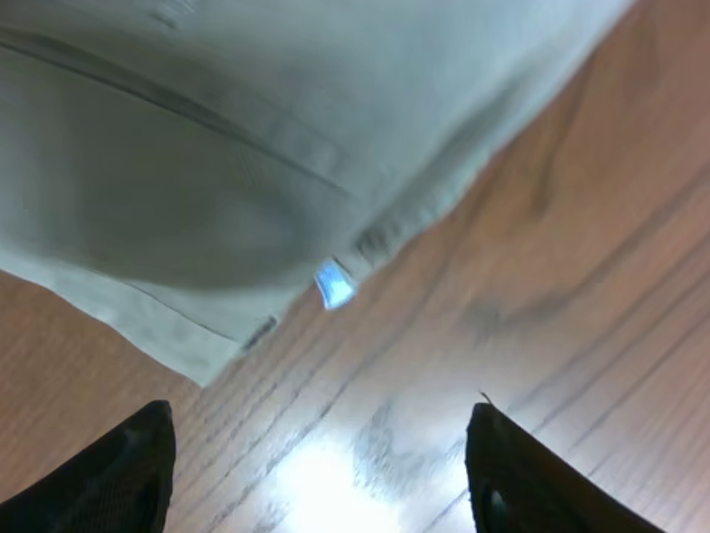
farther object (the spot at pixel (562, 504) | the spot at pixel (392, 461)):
spot at pixel (392, 461)
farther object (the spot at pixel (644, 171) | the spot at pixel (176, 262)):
spot at pixel (644, 171)
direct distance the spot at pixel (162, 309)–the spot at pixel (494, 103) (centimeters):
16.0
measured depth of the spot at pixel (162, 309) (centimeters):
19.2
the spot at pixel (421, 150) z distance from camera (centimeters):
20.2
